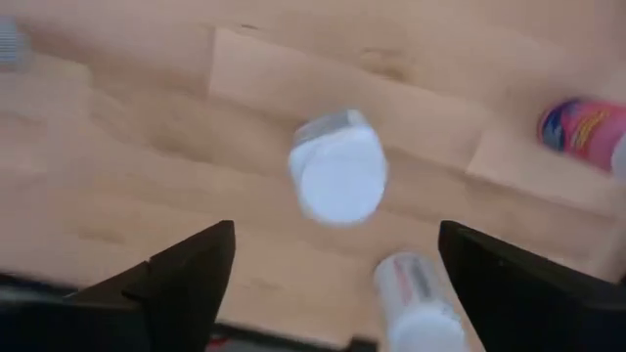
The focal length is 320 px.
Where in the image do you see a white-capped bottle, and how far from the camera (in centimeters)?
[337,176], 14.6 centimeters

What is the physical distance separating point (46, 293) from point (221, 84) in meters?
0.250

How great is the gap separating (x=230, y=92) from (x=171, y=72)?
1.59 inches

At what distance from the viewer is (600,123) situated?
0.169 m

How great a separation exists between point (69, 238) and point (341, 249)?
0.746ft

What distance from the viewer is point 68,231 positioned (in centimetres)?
26.1

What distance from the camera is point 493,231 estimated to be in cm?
24.6

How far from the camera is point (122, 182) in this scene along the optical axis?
242 millimetres

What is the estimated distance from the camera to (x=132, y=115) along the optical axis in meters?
0.222

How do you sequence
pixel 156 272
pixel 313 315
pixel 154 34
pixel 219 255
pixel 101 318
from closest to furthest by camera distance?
pixel 101 318 < pixel 156 272 < pixel 219 255 < pixel 154 34 < pixel 313 315

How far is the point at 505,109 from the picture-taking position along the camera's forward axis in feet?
0.688

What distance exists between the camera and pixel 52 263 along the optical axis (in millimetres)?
275

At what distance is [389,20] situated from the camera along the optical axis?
192 mm

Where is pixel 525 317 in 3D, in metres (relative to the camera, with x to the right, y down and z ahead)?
(0.048, 0.031, 0.070)

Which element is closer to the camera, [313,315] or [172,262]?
[172,262]

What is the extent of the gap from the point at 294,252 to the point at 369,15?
0.181m

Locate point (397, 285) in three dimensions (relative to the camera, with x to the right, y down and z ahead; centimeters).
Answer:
(6.3, 7.7, 23.0)

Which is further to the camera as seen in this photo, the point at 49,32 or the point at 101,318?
the point at 49,32
